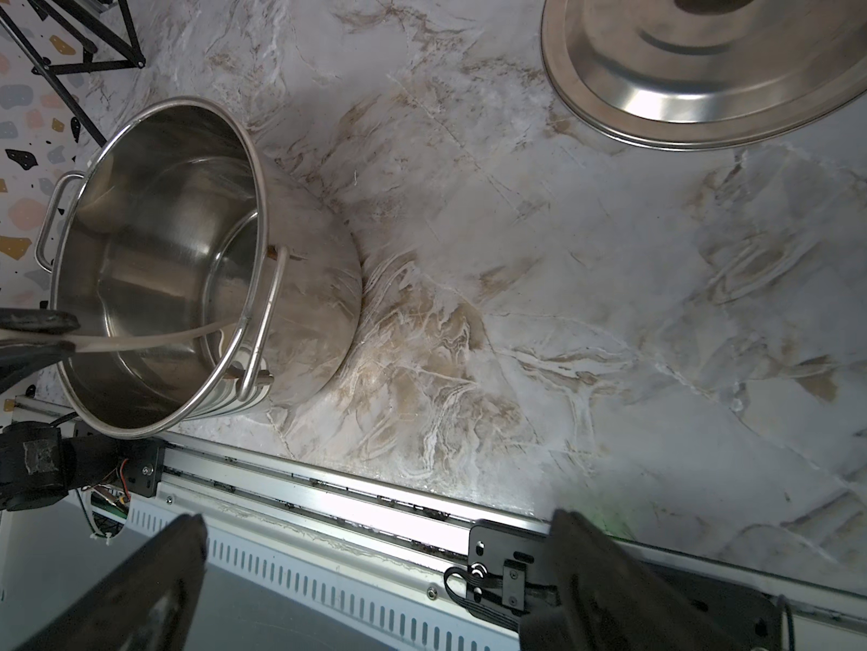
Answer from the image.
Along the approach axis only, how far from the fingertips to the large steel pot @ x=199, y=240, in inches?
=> 15 inches
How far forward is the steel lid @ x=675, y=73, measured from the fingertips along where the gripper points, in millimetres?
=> 283 millimetres
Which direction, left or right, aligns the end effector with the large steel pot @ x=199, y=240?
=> left
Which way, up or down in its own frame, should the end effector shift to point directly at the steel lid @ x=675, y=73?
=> up
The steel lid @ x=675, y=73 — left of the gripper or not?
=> no
